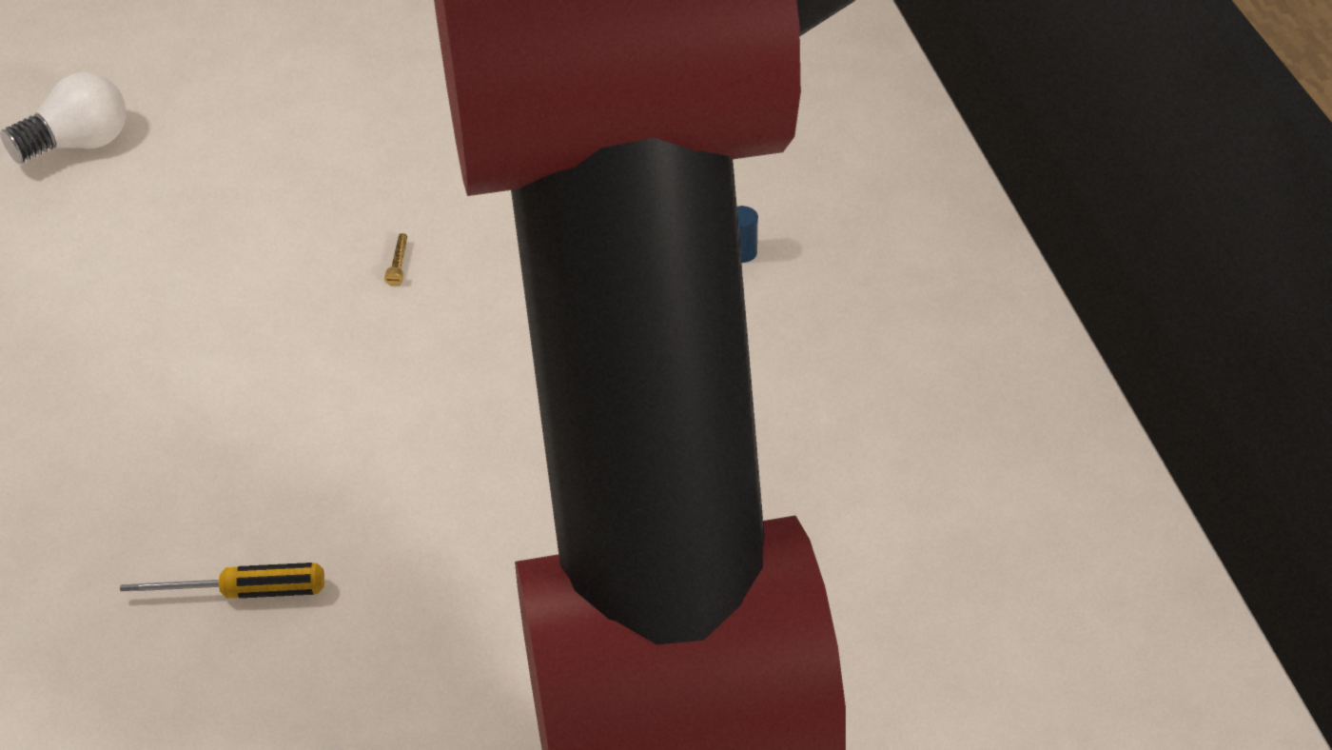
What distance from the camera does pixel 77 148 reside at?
1.220 meters

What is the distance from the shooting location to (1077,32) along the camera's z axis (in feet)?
4.139

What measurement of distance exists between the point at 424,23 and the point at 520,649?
0.571m

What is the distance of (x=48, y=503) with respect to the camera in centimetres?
100.9

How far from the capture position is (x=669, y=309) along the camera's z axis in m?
0.607

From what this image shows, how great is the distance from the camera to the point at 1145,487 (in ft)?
3.290

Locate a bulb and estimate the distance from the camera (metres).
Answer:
(69, 118), 1.197 metres

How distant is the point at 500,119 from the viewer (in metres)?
0.566

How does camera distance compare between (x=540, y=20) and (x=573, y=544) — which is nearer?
(x=540, y=20)

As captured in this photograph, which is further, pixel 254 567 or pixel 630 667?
pixel 254 567

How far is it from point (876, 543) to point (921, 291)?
0.204 meters

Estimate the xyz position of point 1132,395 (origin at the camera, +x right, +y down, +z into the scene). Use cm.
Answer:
(32.8, 1.4, 128.0)

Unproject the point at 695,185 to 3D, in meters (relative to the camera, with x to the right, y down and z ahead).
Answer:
(0.010, -0.062, 0.599)

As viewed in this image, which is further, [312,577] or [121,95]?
[121,95]

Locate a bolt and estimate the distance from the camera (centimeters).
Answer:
[395,270], 112.4 centimeters

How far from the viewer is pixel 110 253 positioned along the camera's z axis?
1157 millimetres

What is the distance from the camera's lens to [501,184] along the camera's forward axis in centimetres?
59.8

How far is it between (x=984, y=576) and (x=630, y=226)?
43.6 cm

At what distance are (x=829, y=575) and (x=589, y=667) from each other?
0.335 m
